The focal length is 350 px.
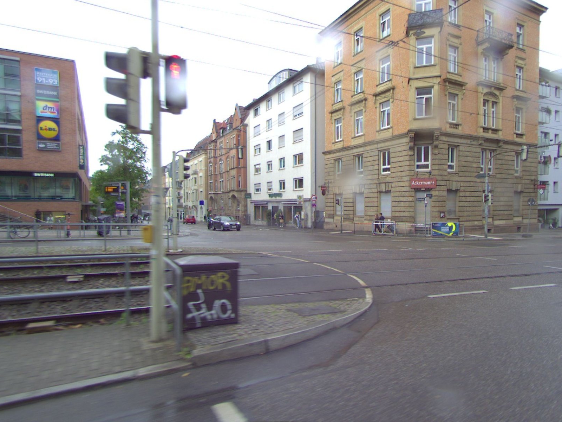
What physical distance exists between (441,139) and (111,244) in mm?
23698

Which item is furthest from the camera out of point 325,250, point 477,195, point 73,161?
point 73,161

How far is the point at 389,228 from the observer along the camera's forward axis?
28.2 metres

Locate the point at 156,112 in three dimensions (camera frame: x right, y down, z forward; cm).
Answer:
(-142, -108, 396)

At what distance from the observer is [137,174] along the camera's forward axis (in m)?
38.8

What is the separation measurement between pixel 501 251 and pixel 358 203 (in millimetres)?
18175

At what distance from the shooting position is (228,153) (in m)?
63.1

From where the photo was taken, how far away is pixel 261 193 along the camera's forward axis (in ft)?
166

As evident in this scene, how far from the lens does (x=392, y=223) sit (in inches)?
999

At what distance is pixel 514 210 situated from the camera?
3155 centimetres

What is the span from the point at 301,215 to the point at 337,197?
907cm

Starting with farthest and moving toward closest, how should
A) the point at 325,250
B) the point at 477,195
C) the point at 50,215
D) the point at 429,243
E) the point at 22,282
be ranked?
the point at 50,215, the point at 477,195, the point at 429,243, the point at 325,250, the point at 22,282

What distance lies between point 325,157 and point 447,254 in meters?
24.2

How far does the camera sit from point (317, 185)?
39549mm

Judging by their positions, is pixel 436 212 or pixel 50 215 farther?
pixel 50 215

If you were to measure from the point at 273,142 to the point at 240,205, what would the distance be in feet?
49.9

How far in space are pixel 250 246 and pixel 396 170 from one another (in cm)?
1733

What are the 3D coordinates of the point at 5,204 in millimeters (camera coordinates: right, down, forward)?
(-28223, -590, 35497)

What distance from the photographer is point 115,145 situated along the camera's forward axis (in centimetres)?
3808

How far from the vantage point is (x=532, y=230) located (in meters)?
30.1

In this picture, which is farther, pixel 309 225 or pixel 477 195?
pixel 309 225

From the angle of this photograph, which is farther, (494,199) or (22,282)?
(494,199)

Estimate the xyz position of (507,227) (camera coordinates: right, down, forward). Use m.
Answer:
(19.97, 1.38, 30.35)
